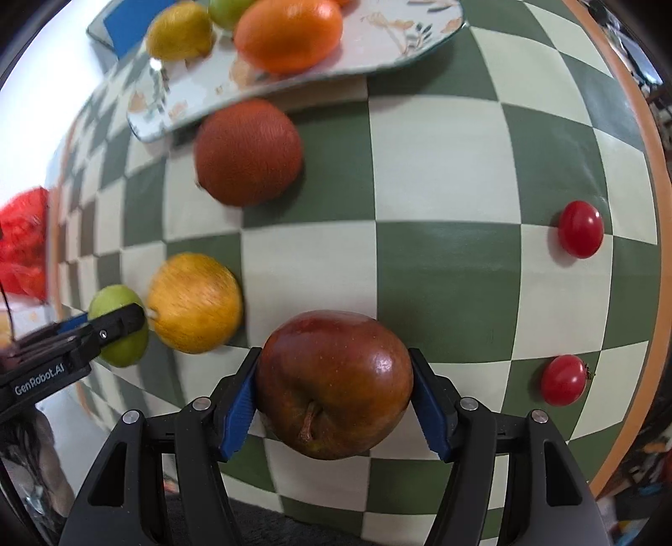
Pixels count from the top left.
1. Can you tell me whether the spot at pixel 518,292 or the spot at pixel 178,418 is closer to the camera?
The spot at pixel 178,418 is closer.
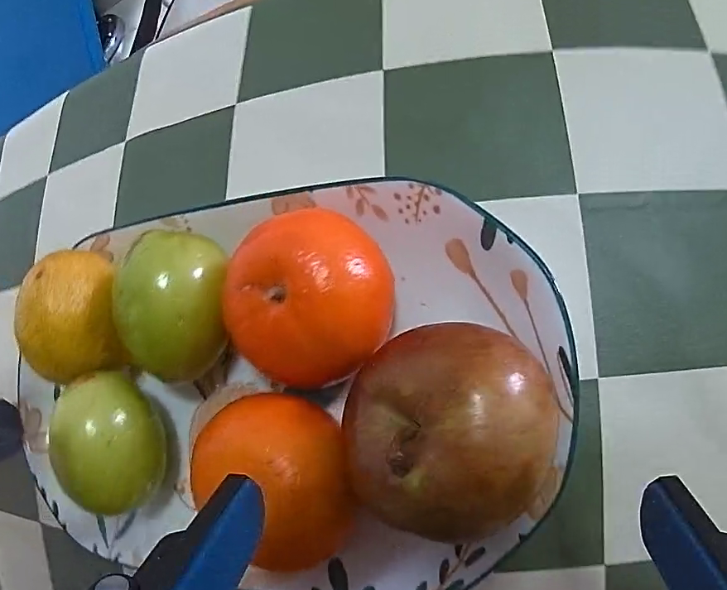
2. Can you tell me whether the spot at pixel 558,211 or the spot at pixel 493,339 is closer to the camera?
The spot at pixel 493,339 is closer.
